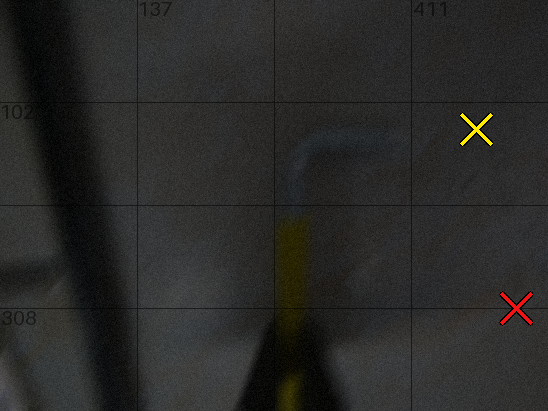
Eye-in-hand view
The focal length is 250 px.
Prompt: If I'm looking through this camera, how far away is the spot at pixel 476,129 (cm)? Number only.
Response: 7.2

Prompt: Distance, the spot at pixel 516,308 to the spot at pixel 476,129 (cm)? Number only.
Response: 6.2

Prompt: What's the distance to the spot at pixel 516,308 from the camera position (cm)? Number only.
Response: 8.8

